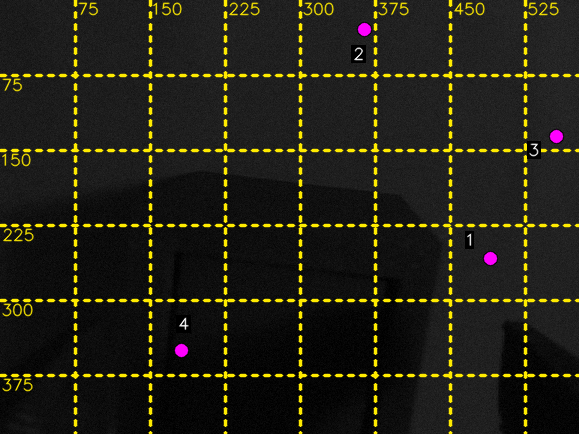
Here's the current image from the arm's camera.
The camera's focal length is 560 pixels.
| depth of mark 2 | 0.220 meters |
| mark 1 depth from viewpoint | 0.235 meters |
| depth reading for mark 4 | 0.169 meters |
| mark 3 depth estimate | 0.223 meters |
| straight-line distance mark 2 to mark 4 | 0.138 meters |
